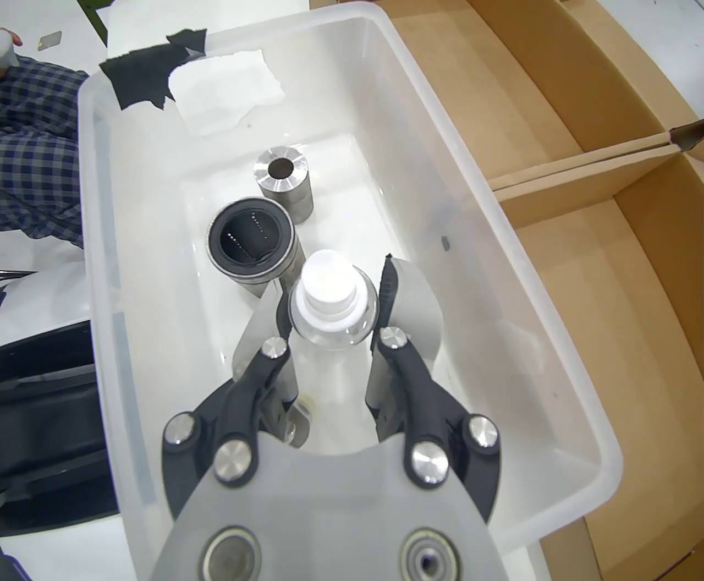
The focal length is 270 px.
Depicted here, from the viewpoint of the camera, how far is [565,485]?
106mm

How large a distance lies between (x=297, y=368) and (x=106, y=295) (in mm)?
126

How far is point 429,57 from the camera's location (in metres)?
0.276

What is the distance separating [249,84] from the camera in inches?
7.17

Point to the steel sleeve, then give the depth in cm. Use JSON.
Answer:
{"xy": [282, 177], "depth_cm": 18.3}

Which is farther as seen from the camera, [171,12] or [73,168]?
[73,168]

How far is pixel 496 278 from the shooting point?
131mm

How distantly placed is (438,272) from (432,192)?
0.184ft

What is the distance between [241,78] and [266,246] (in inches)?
4.65

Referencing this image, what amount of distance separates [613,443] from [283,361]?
0.142 metres

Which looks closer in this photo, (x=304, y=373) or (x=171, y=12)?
(x=304, y=373)

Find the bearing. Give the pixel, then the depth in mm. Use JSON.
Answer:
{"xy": [249, 236], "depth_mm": 182}

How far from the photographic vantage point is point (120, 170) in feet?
0.529

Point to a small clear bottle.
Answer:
(328, 278)

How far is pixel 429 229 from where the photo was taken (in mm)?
180

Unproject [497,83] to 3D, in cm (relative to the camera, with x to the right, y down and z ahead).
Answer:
(16.8, -21.2, 26.8)

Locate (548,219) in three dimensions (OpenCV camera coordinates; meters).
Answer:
(0.184, -0.054, 0.226)

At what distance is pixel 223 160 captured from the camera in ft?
0.774

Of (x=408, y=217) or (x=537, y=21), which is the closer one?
(x=408, y=217)

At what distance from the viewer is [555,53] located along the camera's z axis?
0.238 m
